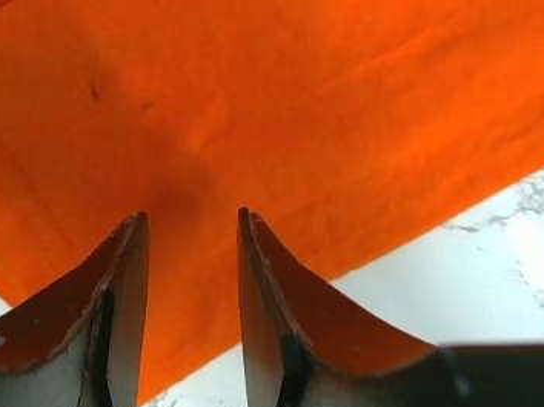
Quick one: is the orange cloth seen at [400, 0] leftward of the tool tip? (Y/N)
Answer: N
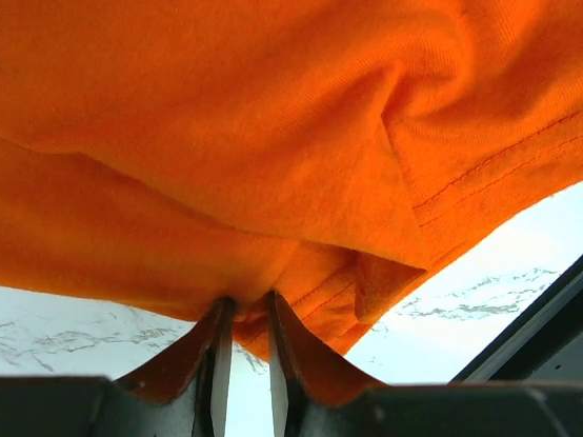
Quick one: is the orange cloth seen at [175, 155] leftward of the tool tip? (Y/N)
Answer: Y
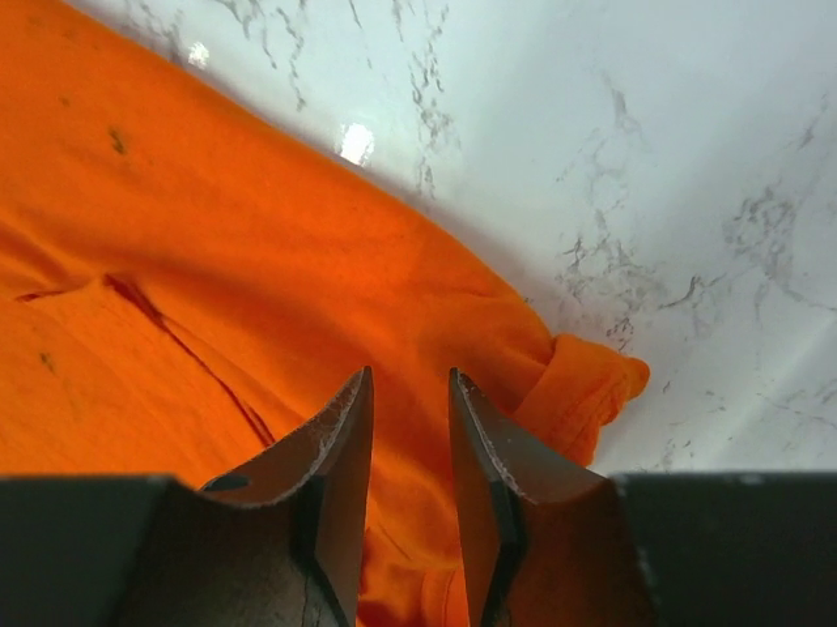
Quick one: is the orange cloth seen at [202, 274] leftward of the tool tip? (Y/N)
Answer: Y
